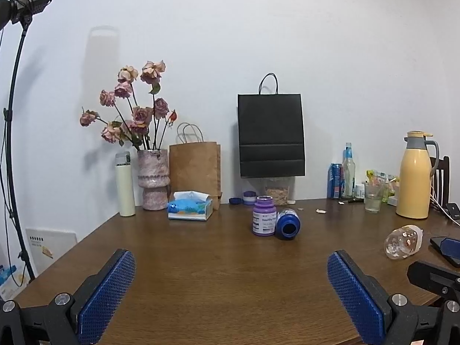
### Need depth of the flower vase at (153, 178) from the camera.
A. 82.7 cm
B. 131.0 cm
A.

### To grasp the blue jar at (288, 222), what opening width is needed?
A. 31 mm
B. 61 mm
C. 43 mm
B.

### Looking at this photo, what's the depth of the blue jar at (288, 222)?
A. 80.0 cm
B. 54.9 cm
B.

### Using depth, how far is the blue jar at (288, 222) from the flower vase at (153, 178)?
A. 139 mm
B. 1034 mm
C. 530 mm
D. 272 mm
C.

